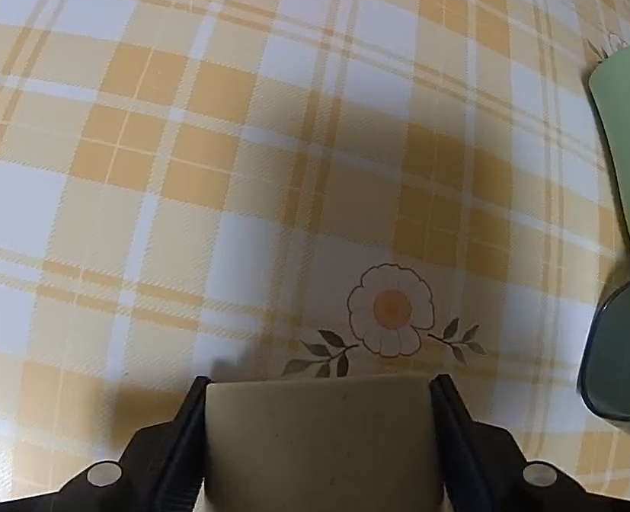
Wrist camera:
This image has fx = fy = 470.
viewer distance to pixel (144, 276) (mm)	129
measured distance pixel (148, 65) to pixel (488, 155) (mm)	130
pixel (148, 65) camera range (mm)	138
